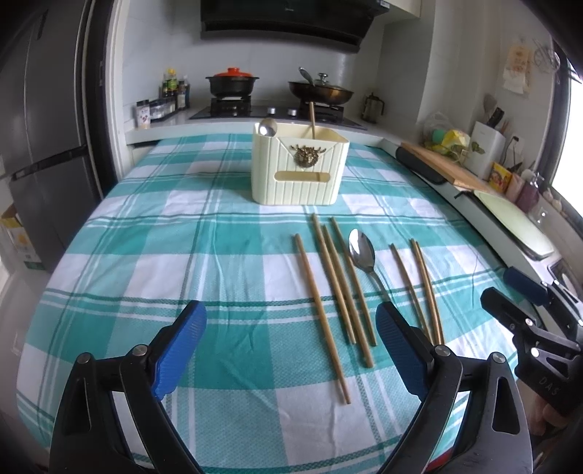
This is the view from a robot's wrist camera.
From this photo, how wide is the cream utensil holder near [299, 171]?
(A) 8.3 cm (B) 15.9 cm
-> (B) 15.9 cm
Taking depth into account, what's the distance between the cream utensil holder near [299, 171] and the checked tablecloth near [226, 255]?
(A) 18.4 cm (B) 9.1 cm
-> (A) 18.4 cm
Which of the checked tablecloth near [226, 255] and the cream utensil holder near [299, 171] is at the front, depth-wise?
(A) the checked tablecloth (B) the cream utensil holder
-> (A) the checked tablecloth
